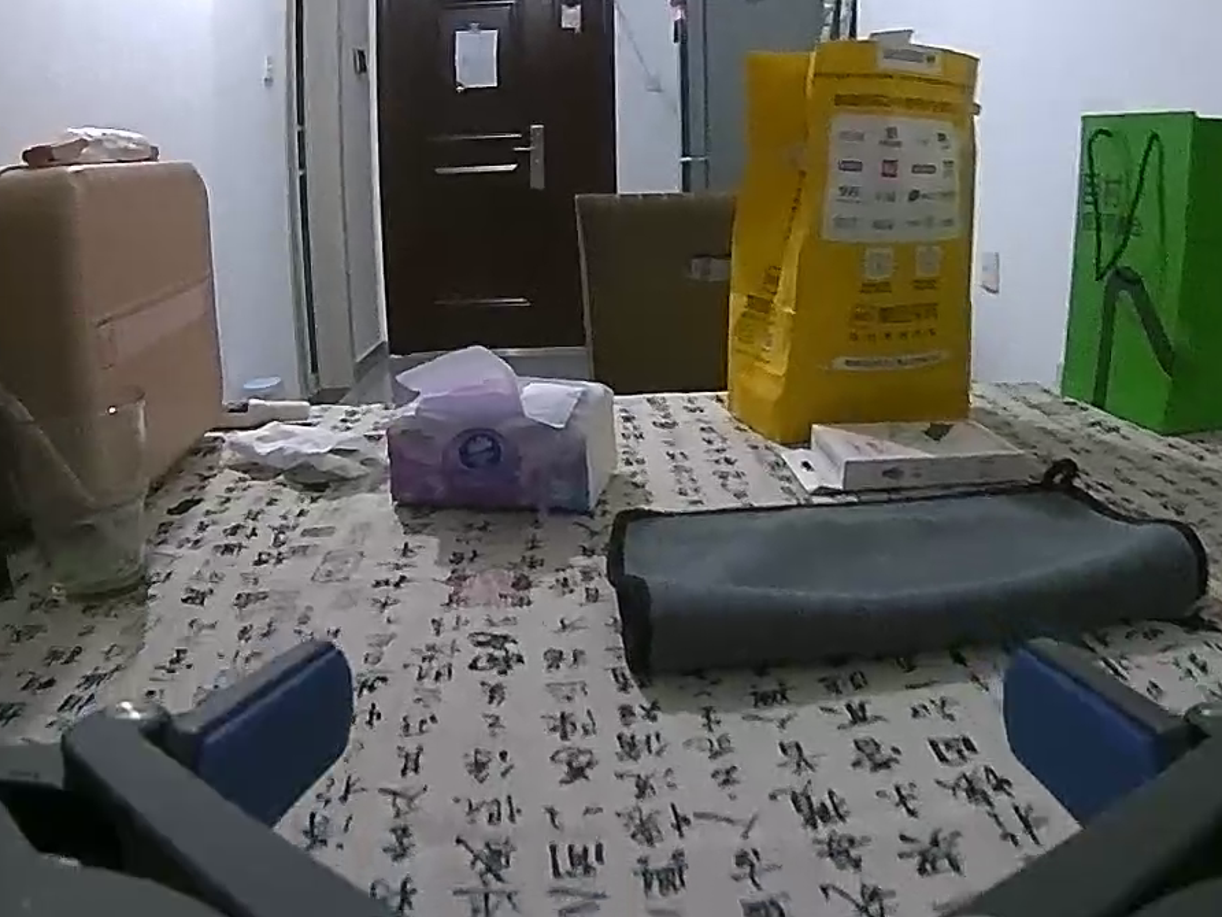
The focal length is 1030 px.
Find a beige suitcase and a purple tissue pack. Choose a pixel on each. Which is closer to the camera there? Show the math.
Beige suitcase: pixel (88, 267), depth ≈ 54.6 cm
Purple tissue pack: pixel (492, 440), depth ≈ 64.0 cm
Depths: 54.6 < 64.0
Answer: beige suitcase
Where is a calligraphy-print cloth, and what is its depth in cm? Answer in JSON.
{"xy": [507, 780], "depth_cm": 35.9}
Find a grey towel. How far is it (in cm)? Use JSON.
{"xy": [880, 576], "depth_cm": 49.5}
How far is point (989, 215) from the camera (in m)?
2.257
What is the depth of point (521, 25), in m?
4.775
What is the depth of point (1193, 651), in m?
0.434
